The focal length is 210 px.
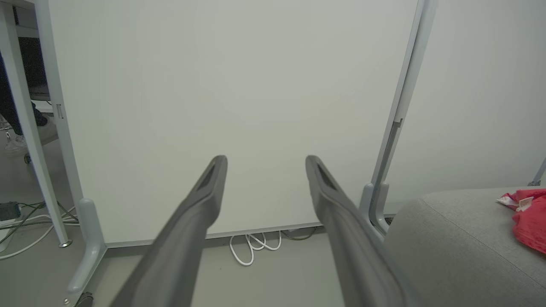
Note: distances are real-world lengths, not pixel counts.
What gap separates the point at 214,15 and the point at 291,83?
0.857 ft

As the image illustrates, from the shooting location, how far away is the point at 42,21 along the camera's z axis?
0.420 meters

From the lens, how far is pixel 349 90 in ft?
2.150

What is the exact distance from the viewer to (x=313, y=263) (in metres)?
0.727

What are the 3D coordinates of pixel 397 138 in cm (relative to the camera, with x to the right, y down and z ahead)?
(47.2, -3.2, 77.3)

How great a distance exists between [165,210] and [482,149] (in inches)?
52.75

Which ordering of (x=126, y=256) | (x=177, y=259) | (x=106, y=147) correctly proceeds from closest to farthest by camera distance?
(x=177, y=259) < (x=106, y=147) < (x=126, y=256)

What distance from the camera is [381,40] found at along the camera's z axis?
626 mm

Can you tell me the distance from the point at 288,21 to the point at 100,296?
3.004ft

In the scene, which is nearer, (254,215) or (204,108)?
(204,108)

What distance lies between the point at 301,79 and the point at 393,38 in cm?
32.3

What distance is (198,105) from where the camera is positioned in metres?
0.563

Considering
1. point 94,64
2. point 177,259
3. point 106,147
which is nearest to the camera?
point 177,259

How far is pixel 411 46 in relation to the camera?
66.0cm

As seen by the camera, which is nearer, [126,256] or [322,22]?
[322,22]

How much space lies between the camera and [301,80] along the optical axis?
60.8 centimetres

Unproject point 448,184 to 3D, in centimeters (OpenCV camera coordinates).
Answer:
(82.1, 17.5, 94.0)

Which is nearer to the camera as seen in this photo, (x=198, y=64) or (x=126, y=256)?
(x=198, y=64)

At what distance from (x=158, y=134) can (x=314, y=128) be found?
0.455m

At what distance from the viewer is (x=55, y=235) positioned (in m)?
0.733

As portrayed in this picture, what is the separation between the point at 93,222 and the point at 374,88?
3.135 ft

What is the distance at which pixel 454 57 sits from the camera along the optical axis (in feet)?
2.318

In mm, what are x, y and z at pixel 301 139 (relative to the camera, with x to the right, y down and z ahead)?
(96, -25, 673)
